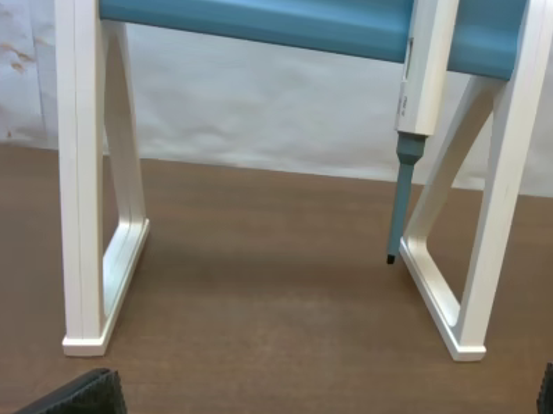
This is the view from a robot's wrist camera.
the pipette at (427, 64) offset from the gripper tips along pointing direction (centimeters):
21.1
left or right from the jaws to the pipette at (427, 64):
right
